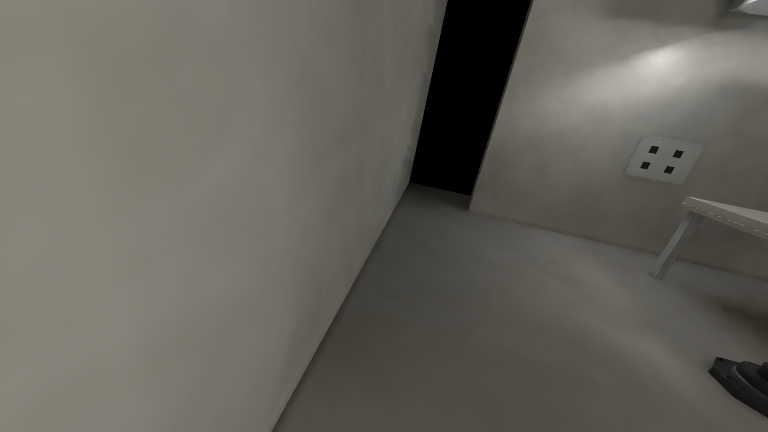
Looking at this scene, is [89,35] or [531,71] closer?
[89,35]

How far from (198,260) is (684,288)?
360.6 cm

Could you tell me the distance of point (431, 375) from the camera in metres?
1.182

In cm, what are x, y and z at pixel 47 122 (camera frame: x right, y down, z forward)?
(-27.3, -7.6, 22.0)

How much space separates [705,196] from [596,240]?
3.370 feet

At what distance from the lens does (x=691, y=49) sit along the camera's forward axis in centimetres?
242.5

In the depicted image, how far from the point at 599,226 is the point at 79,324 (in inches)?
155.22

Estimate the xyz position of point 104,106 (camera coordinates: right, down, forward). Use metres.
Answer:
(-0.262, -0.102, 0.254)

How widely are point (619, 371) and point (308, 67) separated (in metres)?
1.936

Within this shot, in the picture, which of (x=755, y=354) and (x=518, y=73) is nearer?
(x=755, y=354)

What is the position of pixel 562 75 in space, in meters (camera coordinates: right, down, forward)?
(1.767, -1.391, 2.686)

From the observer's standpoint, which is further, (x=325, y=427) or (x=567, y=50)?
(x=567, y=50)

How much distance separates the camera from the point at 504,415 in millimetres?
1073

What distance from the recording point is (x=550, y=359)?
4.532ft

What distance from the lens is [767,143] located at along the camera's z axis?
99.82 inches

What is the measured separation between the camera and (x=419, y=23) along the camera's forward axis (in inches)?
70.62

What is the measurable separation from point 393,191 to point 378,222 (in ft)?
1.832

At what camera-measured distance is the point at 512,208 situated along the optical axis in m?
3.223

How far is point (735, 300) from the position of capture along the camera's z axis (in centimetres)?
236.0

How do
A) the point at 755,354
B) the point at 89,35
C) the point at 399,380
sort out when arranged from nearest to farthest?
the point at 89,35
the point at 399,380
the point at 755,354

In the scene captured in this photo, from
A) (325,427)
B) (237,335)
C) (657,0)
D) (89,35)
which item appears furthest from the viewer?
(657,0)

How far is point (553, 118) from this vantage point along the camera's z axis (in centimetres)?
282.5

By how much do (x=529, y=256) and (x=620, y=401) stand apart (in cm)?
135.8
